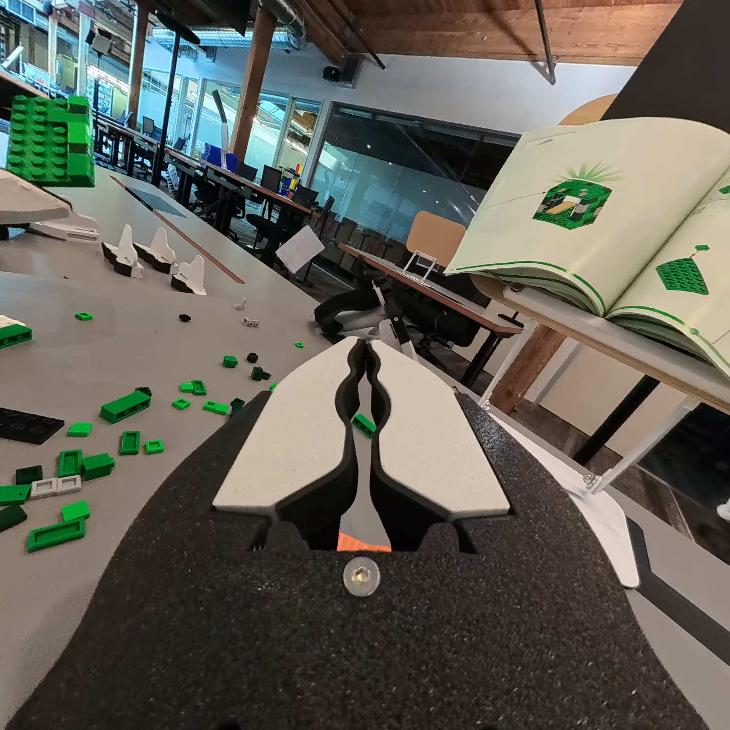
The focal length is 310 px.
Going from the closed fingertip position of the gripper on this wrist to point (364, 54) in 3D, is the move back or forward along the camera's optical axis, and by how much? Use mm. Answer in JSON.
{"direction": "forward", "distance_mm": 4306}

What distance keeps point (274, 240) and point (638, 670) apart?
340.1 centimetres

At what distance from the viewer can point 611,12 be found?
2.735 meters

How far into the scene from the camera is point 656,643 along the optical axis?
20.3 cm

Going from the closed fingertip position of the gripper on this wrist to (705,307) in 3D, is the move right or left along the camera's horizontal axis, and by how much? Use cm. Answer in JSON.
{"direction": "right", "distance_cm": 22.9}

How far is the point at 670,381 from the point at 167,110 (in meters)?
5.166

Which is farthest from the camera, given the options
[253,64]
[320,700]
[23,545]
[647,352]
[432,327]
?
[253,64]

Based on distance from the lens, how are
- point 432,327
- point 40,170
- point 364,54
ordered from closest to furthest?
point 40,170 < point 432,327 < point 364,54

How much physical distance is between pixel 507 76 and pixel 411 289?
10.826 ft

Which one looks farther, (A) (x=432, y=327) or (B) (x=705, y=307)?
(A) (x=432, y=327)

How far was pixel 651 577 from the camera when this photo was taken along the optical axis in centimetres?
26.3

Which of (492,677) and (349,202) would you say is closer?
(492,677)

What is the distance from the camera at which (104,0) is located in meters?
4.800

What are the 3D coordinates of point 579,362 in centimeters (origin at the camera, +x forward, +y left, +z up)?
(315.9, -221.0, 2.2)

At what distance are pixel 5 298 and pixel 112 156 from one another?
21.903 ft

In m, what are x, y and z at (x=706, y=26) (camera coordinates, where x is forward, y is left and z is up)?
(0.282, -0.314, 0.312)

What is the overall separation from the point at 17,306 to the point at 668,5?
4617 mm

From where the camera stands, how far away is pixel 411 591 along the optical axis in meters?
0.048

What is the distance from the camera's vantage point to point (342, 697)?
0.125 ft

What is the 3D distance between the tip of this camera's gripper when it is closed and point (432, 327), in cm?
167.1

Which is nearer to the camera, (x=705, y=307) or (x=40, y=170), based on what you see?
(x=40, y=170)

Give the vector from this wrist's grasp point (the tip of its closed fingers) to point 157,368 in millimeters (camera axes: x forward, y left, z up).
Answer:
(95, 161, -12)

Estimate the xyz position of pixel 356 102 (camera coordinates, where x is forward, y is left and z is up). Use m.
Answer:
(4.612, 0.123, 3.948)

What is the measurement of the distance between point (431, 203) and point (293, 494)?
4.720m

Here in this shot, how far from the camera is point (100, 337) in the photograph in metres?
0.241

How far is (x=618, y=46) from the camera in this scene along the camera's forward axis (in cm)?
273.5

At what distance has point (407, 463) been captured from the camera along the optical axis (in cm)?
7.3
